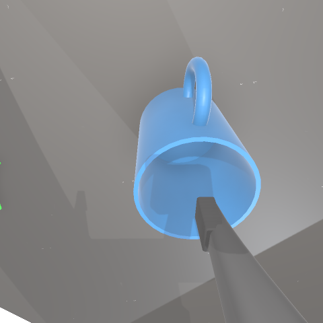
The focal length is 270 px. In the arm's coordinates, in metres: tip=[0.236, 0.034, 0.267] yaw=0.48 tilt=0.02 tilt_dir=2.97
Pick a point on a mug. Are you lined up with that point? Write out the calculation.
Mug: at (192, 160)
Where the gripper would land: (120, 90)
Error right in the image ≈ 0.076 m
Error up in the image ≈ -0.078 m
Image right, in the arm's axes = (cos(yaw), sin(yaw)) = (cos(0.48), sin(0.48)) = (0.887, 0.462)
Image up, in the arm's axes = (-sin(yaw), cos(yaw)) = (-0.462, 0.887)
Move = error right × image right + error up × image up = 0.076 × (0.887, 0.462) + (-0.078) × (-0.462, 0.887) = (0.103, -0.034) m
New position = tip + move = (0.236, 0.034) + (0.103, -0.034) = (0.339, 0.000) m
Distance to move = √(0.103² + (-0.034)²) = 0.108 m
Lined up (within 0.02 m)? 0.108 ≥ 0.02, so no
